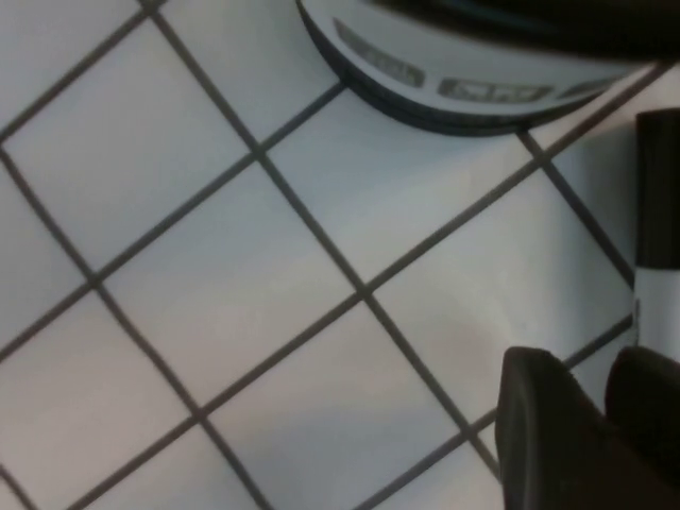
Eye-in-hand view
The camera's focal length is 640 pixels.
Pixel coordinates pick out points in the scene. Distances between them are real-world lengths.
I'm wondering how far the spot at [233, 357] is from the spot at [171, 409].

Roughly 2.0 cm in a straight line.

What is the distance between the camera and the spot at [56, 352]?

That's 15.5 cm.

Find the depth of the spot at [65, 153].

Looks like 15.2 cm.

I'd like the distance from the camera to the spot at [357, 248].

14.7 cm from the camera.

